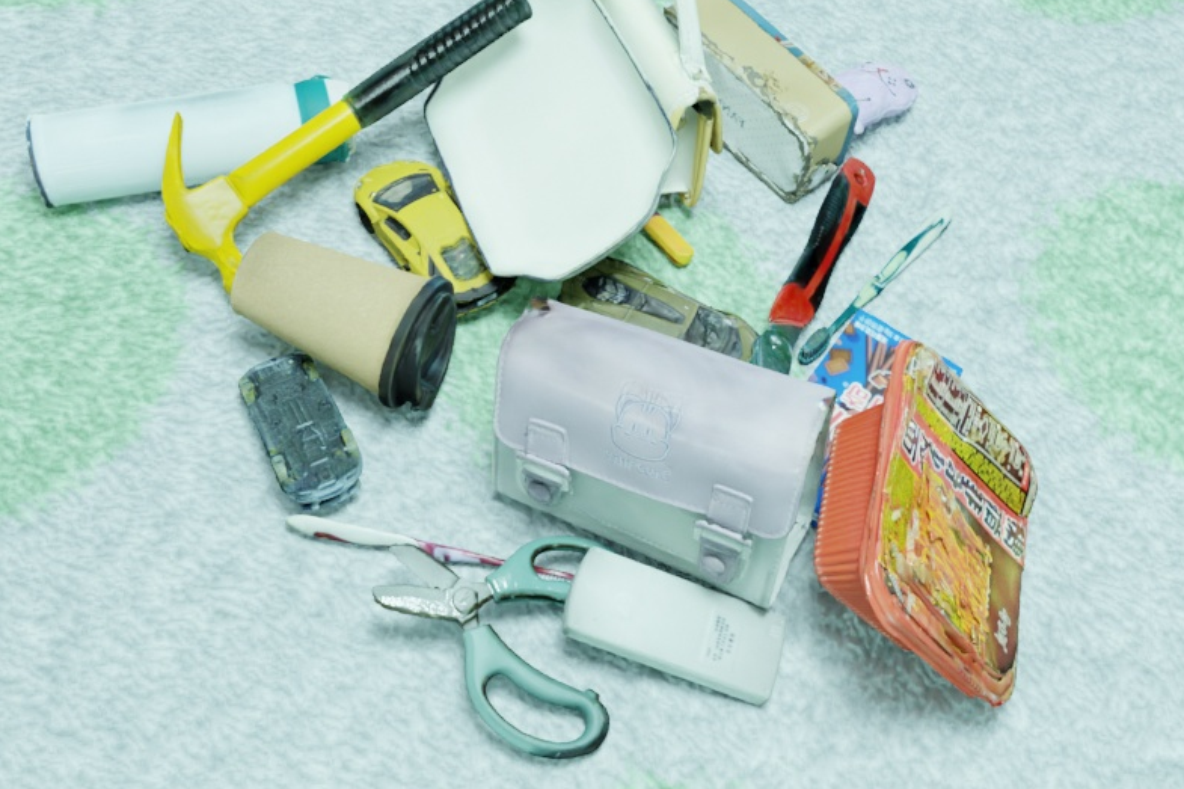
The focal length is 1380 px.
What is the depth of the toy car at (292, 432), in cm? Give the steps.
Edge pixels: (273, 357), (336, 506)
Real size across the line of sight ≈ 10.5 cm
Size in the image = √((336 − 273)² + (506 − 357)²) = 162 px
Distance from the camera = focal length × real size / size in the image = 1380 × 10.5 / 162 = 89.4 cm
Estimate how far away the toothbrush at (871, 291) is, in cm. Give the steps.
Edge pixels: (941, 217), (797, 366)
Real size across the line of sight ≈ 15.1 cm
Size in the image = √((941 − 797)² + (366 − 217)²) = 207 px
Distance from the camera = focal length × real size / size in the image = 1380 × 15.1 / 207 = 100.7 cm
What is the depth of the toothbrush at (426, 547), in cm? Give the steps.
Edge pixels: (286, 521), (572, 578)
Real size across the line of sight ≈ 18.2 cm
Size in the image = √((572 − 286)² + (578 − 521)²) = 292 px
Distance from the camera = focal length × real size / size in the image = 1380 × 18.2 / 292 = 86.0 cm
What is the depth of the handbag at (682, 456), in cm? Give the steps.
Edge pixels: (494, 397), (815, 504)
Real size across the line of sight ≈ 20.5 cm
Size in the image = √((815 − 494)² + (504 − 397)²) = 338 px
Distance from the camera = focal length × real size / size in the image = 1380 × 20.5 / 338 = 83.7 cm
